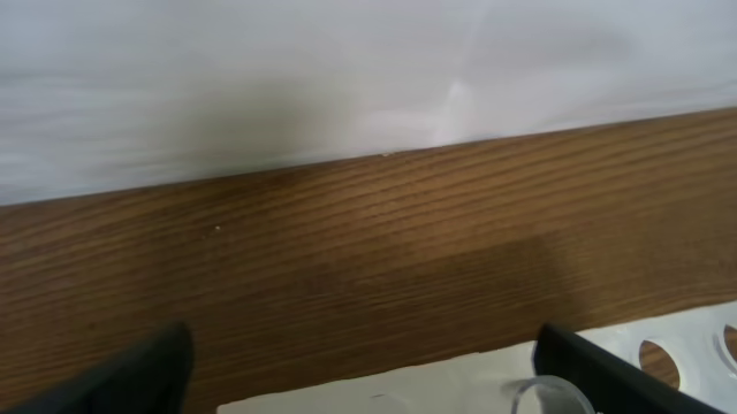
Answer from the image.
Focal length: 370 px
Distance from the fingertips to the white perforated plastic test-tube rack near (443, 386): 4.7 inches.
